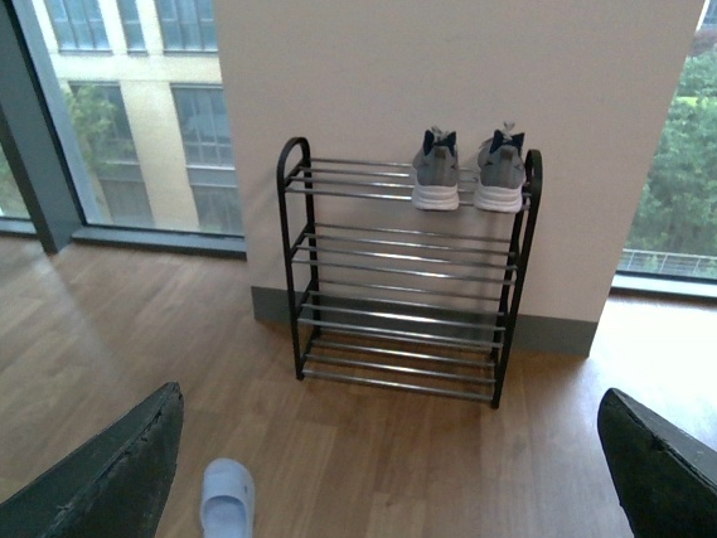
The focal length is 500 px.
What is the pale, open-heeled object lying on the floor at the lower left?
A slipper

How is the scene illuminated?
The scene is lit by daylight entering through the large windows.

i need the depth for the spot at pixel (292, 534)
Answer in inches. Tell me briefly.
About 33.2 in.

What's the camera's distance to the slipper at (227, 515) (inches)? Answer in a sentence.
The slipper at (227, 515) sits about 33.6 in away.

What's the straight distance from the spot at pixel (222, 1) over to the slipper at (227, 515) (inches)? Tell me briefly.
Estimated: 37.6 in.

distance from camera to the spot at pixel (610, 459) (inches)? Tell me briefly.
Looks like 3.7 in.

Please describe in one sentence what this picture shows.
A black metal rack holding a pair of grey sneakers on its top tier stands against a pale wall between large windows, with a light-coloured slipper lying on the wooden floor in front and dark gripper fingers at the lower edges.

